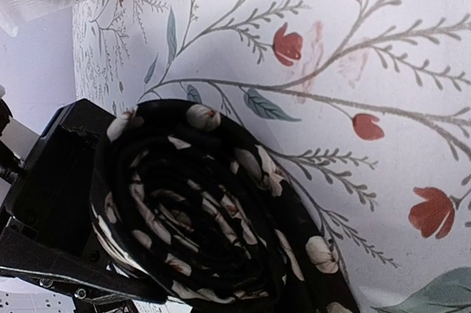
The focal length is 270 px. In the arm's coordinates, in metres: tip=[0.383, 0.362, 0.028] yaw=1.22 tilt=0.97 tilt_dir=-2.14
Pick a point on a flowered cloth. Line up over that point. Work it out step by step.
Flowered cloth: pixel (197, 211)
Going straight down, the gripper lands at: (257, 277)
Error right in the picture ≈ -0.003 m
Error up in the picture ≈ 0.037 m
Picture right, in the arm's axes = (cos(yaw), sin(yaw)) = (cos(1.22), sin(1.22)) = (0.344, 0.939)
Picture up, in the arm's axes = (-sin(yaw), cos(yaw)) = (-0.939, 0.344)
Move = error right * picture right + error up * picture up = -0.003 * (0.344, 0.939) + 0.037 * (-0.939, 0.344) = (-0.036, 0.010) m
New position = tip + move = (0.383, 0.362) + (-0.036, 0.010) = (0.347, 0.372) m
Distance to move = sqrt((-0.036)^2 + 0.010^2) = 0.037 m
Lined up before the move (within 0.02 m)? 0.037 >= 0.02, so no
